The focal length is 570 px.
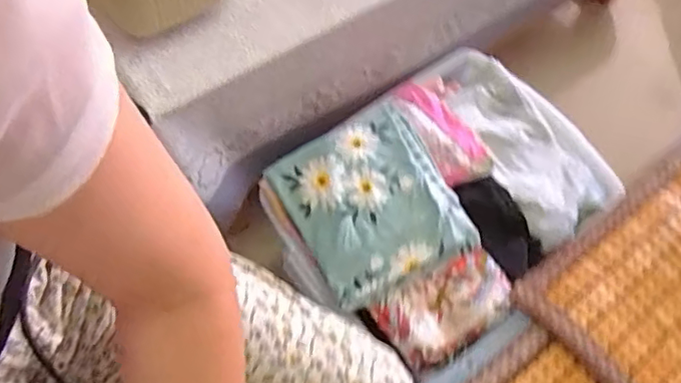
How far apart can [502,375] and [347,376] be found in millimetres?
196

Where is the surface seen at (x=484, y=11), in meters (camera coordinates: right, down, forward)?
(0.235, -0.294, 0.939)

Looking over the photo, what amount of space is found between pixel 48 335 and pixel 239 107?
0.374 metres

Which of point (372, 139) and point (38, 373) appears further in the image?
point (372, 139)

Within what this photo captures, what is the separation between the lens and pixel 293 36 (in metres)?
0.697

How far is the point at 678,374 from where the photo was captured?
2.024 ft

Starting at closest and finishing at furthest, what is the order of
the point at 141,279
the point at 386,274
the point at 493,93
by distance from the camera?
the point at 141,279, the point at 386,274, the point at 493,93

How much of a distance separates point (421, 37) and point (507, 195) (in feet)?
0.881

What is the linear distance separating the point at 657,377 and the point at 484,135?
1.240ft

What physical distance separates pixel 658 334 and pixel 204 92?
573mm

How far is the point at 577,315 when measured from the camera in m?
0.630

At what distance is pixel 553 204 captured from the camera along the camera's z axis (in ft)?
2.602

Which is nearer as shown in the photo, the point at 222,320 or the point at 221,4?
the point at 222,320

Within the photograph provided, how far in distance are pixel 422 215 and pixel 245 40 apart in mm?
303

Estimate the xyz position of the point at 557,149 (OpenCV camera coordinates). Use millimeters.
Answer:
(322, -62, 854)

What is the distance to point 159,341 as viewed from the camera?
0.337 metres

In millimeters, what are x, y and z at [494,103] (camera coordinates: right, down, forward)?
(231, -132, 864)

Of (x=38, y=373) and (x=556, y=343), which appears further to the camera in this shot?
(x=556, y=343)

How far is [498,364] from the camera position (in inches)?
23.97

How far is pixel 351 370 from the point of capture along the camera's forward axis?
50.0 centimetres

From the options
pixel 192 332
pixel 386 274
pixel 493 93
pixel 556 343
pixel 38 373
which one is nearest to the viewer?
pixel 192 332

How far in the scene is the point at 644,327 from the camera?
0.633m

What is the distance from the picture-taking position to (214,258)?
335 mm
